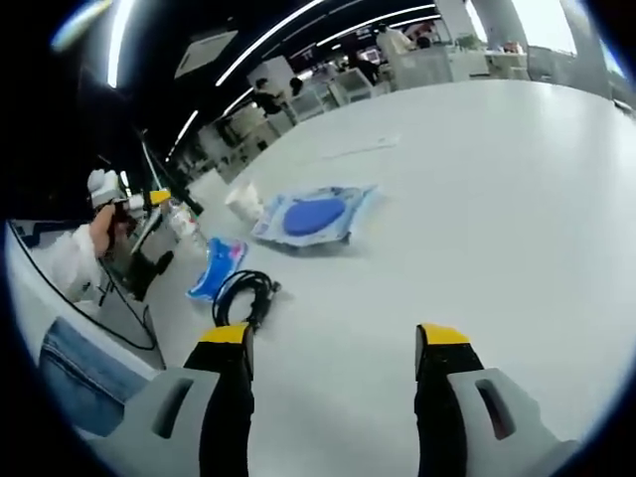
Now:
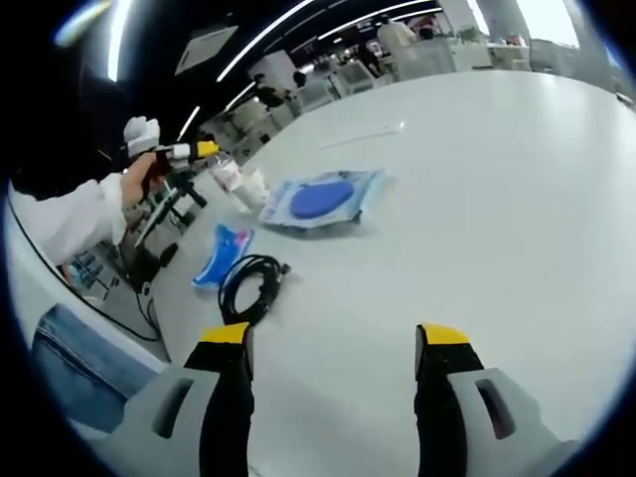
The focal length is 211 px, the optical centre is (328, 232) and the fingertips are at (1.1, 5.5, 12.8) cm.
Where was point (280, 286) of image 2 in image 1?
[271, 303]
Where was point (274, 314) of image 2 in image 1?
[267, 329]
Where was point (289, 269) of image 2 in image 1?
[280, 287]
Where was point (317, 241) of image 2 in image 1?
[309, 259]
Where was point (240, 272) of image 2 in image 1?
[234, 286]
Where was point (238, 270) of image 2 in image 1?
[232, 284]
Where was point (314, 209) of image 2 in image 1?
[306, 226]
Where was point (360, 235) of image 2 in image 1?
[351, 253]
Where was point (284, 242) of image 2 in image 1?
[277, 259]
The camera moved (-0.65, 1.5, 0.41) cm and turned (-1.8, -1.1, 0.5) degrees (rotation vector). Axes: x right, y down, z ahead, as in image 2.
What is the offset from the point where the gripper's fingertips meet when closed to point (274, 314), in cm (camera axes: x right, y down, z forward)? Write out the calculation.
Match in image 1: (267, 329)
Lens distortion: too large to triangulate
Depth by eye: about 21.5 cm
Right of the camera: about -6.0 cm
Down from the camera: about 9.1 cm
Offset = (right, down, depth) - fingertips = (-6.0, 9.1, 21.5) - (1.1, 5.5, 12.8) = (-7.1, 3.6, 8.7) cm
If I closed now, would that point be between the fingertips? no
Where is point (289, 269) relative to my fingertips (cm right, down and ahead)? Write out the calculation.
Match in image 1: (280, 287)
Lens distortion: too large to triangulate
Depth by eye: about 23.4 cm
Right of the camera: about -4.4 cm
Down from the camera: about 4.3 cm
Offset = (right, down, depth) - fingertips = (-4.4, 4.3, 23.4) - (1.1, 5.5, 12.8) = (-5.5, -1.2, 10.6) cm
If I closed now, would that point be between the fingertips? no
